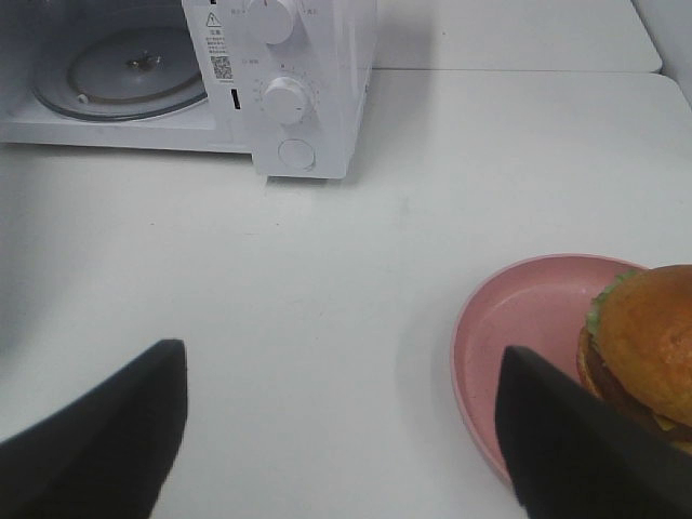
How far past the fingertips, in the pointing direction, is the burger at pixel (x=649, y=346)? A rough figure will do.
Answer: Something like 15 centimetres.
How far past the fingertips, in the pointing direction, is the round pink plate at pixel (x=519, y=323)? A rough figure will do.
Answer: Something like 26 centimetres.
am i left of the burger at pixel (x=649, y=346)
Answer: Yes.
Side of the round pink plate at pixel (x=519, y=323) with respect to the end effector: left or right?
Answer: Right!
